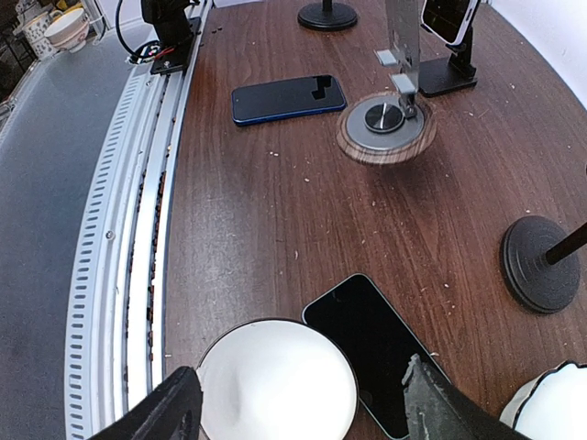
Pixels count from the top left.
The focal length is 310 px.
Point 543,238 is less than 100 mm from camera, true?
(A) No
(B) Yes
A
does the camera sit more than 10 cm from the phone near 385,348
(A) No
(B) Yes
B
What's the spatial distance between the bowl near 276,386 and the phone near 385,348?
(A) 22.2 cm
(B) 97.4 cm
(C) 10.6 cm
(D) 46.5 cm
C
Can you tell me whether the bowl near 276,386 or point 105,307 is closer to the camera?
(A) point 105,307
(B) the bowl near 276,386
B
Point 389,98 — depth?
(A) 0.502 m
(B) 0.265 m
B
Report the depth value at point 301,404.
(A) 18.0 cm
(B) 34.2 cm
A
